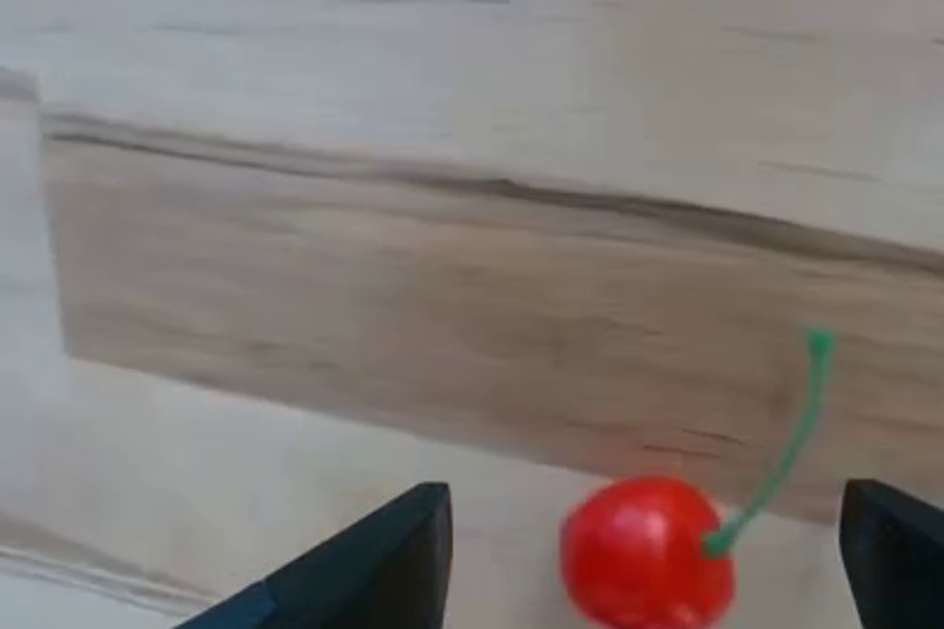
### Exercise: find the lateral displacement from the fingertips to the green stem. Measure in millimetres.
From here, 22 mm right.

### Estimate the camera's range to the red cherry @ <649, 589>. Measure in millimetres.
That's 115 mm.

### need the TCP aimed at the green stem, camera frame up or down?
The answer is up.

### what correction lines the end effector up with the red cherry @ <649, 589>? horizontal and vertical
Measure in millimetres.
Correction is 1 mm left and 13 mm down.

